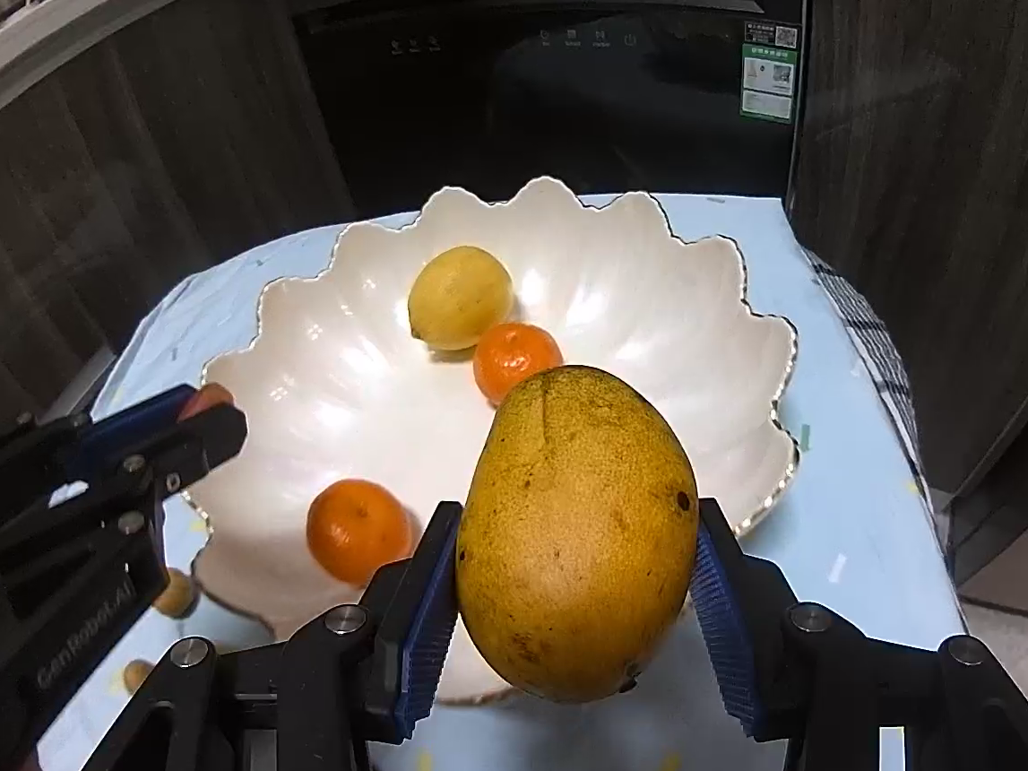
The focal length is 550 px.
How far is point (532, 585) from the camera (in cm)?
8.9
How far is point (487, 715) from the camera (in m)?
0.19
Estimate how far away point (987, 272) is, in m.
0.39
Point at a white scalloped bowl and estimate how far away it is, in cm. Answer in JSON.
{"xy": [335, 391], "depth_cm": 29.3}
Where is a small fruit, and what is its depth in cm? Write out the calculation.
Pixel: (514, 350)
Endpoints: (475, 378), (547, 332)
Apparent span = √((547 − 475)² + (378 − 332)²) = 85 px
Actual span ≈ 4.2 cm
Depth = focal length × actual span / apparent span = 550 × 4.2 / 85 = 27.2 cm
